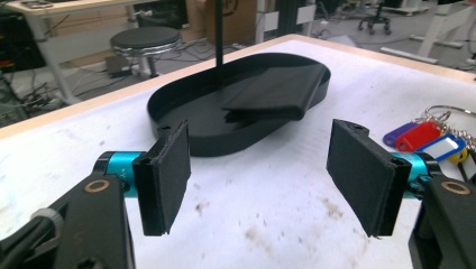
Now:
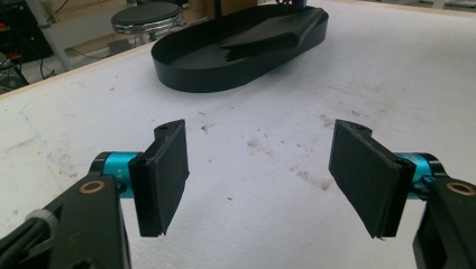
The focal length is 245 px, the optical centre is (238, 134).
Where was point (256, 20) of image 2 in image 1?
[257, 67]
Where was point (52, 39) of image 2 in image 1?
[47, 54]
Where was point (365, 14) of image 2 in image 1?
[365, 67]
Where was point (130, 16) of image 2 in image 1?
[130, 38]
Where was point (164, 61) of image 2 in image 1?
[158, 114]
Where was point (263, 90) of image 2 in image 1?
[263, 159]
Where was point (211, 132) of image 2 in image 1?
[206, 214]
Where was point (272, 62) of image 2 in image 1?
[273, 125]
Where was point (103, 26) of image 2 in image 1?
[102, 42]
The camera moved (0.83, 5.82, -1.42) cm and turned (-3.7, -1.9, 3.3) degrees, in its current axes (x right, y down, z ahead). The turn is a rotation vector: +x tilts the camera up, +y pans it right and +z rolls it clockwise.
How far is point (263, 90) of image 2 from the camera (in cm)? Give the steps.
Match in image 1: (263, 159)
Lens distortion: small
Without the rotation = (263, 159) rotated by (3.7, 1.9, -3.3) degrees = (272, 141)
Parallax in y = 141 - 90 = 51 px
Pixels from centre = 141 - 134 = 7 px
Depth = (focal length * move down - pixels from centre * move ahead) / parallax = (245 * 5.82 - 7 * (-1.42)) / 51 = (1425.9 - (-9.94)) / 51 = 1435.84 / 51 = 28.2 cm
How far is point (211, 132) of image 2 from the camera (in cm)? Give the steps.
Match in image 1: (206, 214)
Lens distortion: small
Without the rotation = (206, 214) rotated by (3.7, 1.9, -3.3) degrees = (219, 198)
Parallax in y = 198 - 132 = 66 px
Pixels from centre = 198 - 134 = 64 px
Depth = (focal length * move down - pixels from centre * move ahead) / parallax = (245 * 5.82 - 64 * (-1.42)) / 66 = (1425.9 - (-90.88)) / 66 = 1516.78 / 66 = 23.0 cm
